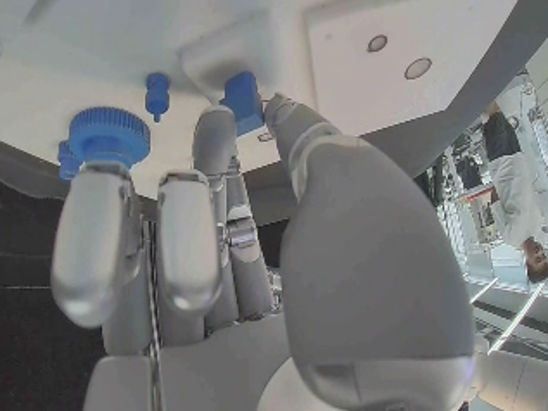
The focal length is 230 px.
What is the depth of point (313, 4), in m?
0.100
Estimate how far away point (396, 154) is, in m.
0.341
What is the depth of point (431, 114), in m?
0.235
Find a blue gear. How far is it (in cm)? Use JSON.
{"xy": [101, 133], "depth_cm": 12.7}
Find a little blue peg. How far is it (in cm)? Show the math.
Position in the image: (156, 88)
Opposite edges: (157, 73), (157, 121)
Apparent span = 121 - 73 = 48 px
Real span ~ 2.3 cm
Depth = focal length * real span / apparent span = 230 * 2.3 / 48 = 11.0 cm
